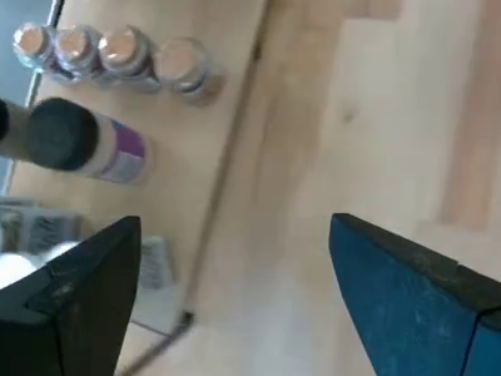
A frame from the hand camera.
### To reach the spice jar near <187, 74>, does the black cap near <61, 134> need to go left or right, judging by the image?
Right

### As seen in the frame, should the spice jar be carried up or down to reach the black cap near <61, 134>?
Down

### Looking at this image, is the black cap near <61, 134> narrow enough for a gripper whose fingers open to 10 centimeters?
Yes

